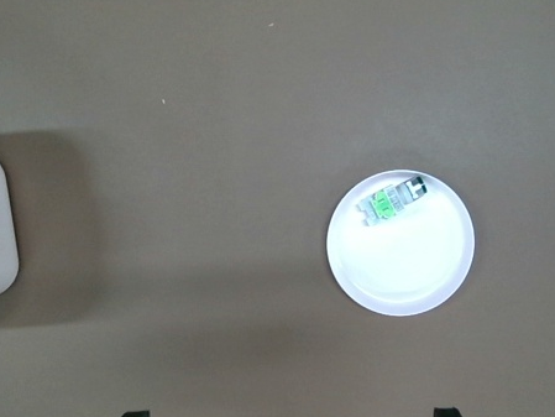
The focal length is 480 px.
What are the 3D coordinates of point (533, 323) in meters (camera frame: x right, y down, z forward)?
(0.334, 0.150, 0.585)

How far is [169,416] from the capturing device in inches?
25.81

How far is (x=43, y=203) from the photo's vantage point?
2.196 feet

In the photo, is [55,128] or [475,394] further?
[55,128]

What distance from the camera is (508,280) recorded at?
588 millimetres

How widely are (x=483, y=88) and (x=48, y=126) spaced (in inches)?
22.17

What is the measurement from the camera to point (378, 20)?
23.72 inches

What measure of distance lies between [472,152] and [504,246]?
0.419 ft

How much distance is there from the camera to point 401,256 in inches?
23.82

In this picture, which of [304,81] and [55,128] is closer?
[304,81]

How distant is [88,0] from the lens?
652 millimetres

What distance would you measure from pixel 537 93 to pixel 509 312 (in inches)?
11.04

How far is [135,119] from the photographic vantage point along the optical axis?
2.128 feet

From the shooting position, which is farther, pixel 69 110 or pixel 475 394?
pixel 69 110

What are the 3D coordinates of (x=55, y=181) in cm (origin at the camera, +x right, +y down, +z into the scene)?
(-29.3, -3.5, 66.6)

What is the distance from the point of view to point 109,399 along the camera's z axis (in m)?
0.666

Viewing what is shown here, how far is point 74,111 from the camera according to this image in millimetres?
660

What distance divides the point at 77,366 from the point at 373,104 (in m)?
0.534

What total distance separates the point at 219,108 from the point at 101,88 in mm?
156

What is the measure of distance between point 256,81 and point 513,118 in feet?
1.075

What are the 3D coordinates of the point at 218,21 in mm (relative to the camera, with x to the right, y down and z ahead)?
(-73, -234, 630)
